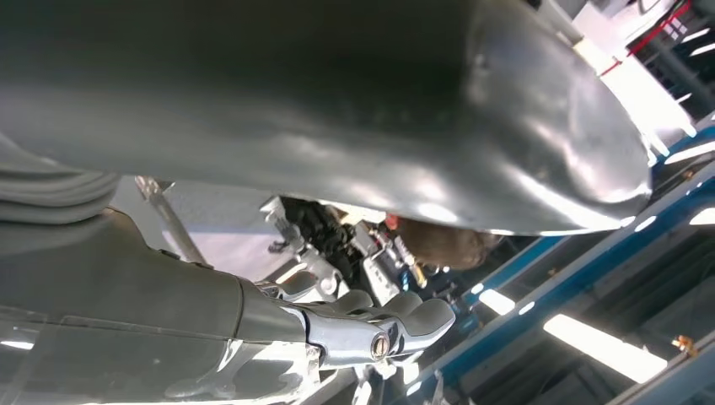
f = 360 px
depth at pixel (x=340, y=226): 2.22 metres
